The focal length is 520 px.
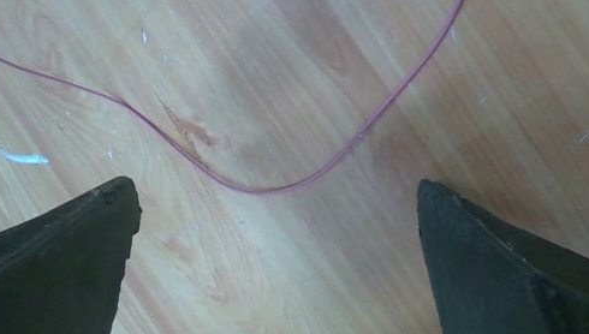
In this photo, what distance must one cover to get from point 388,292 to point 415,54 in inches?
3.14

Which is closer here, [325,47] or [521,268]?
[521,268]

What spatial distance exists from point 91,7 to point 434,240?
5.58 inches

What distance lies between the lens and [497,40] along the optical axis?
128 mm

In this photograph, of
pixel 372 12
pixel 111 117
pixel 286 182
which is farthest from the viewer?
pixel 111 117

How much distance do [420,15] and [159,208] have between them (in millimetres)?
127

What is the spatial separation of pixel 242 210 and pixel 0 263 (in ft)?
0.346

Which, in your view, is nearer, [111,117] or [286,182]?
[286,182]

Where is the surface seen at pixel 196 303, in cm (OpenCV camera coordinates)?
(-4.1, 5.6, 21.8)

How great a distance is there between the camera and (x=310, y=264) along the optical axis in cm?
18.3

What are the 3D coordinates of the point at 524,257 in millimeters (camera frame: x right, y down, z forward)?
(39, 15, 88)

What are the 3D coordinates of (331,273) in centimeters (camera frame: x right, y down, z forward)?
(1.3, 3.6, 18.1)

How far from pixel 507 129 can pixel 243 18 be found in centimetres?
8.4

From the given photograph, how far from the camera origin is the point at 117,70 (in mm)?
189

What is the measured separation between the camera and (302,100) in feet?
0.522

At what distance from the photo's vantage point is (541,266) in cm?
8.4

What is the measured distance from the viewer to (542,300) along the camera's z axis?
0.076m

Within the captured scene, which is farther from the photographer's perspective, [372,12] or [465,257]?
[372,12]

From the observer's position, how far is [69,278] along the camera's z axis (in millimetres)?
107

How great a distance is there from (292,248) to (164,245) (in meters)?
0.061

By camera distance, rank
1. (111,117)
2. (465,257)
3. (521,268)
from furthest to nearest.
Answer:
1. (111,117)
2. (465,257)
3. (521,268)

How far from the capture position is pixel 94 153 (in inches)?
8.33

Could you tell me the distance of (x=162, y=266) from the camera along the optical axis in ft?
0.719
